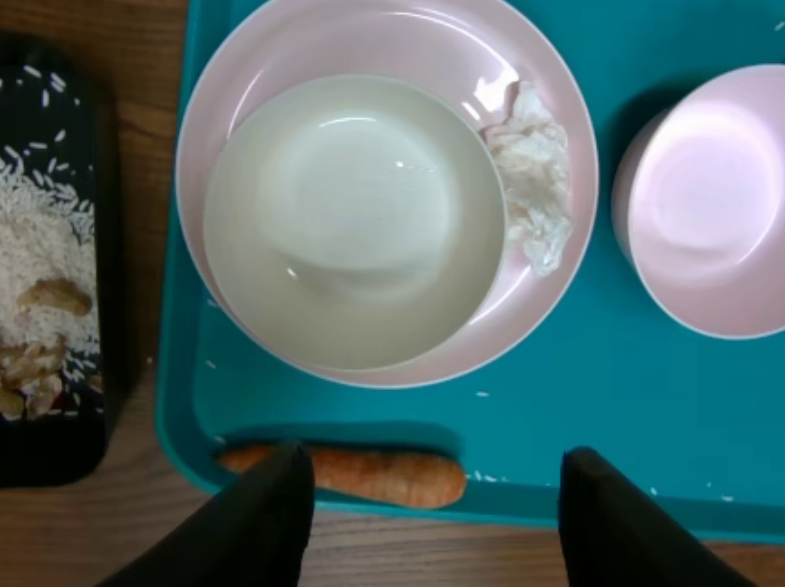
Q1. Could you estimate how far the white bowl at pixel <354, 207> is from the camera in metres?
A1. 0.275 m

Q2. What is the direct line distance between the round plate at pixel <397, 22> and the white bowl at pixel <354, 207> in metres?
A2. 0.084 m

Q3. How wide does the white bowl at pixel <354, 207> measure in metres?
A3. 0.121 m

